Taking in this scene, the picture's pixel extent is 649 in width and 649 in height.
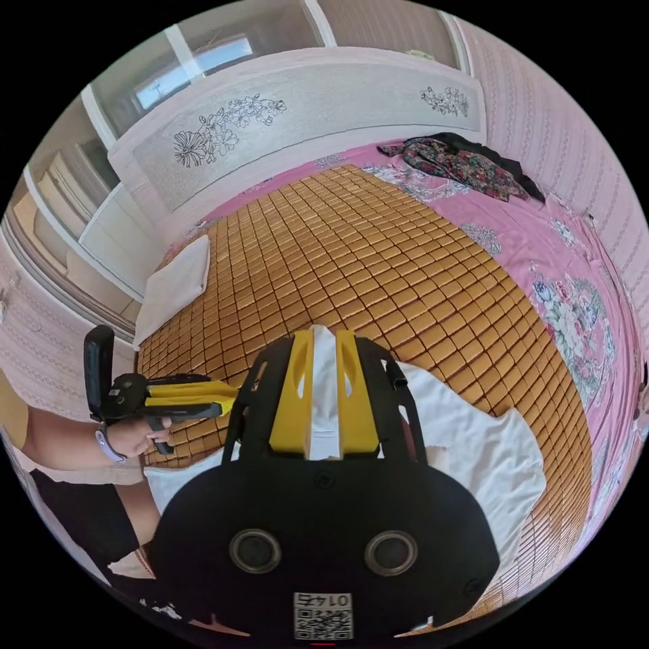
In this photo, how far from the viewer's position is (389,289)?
0.272 meters

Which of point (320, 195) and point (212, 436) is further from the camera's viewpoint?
point (320, 195)

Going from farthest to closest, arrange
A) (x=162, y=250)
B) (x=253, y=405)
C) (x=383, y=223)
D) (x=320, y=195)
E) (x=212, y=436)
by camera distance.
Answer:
(x=162, y=250), (x=320, y=195), (x=383, y=223), (x=212, y=436), (x=253, y=405)

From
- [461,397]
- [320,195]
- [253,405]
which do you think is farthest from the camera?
[320,195]

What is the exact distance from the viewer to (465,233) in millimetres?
291

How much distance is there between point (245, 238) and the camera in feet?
1.340

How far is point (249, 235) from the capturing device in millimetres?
410

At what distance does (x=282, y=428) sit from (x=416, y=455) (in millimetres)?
49

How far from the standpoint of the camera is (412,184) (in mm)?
389

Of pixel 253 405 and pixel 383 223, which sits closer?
pixel 253 405

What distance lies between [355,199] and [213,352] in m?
0.453

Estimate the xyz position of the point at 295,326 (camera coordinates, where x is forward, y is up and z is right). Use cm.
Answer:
(27.9, 0.7, -4.6)

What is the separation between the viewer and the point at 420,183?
1.264 ft

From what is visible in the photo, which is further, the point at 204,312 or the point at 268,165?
the point at 268,165

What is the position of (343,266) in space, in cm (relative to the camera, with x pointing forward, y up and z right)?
(30.8, 10.9, 2.9)

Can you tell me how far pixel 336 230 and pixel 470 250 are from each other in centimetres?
26.5

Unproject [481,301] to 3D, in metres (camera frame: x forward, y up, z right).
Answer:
(0.232, 0.046, 0.239)

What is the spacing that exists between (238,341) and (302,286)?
0.454ft

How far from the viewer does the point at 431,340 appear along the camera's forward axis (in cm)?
22.8

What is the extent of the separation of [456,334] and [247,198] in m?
0.690

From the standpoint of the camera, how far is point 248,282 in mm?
339

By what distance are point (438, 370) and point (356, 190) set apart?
0.461m

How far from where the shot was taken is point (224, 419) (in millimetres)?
242
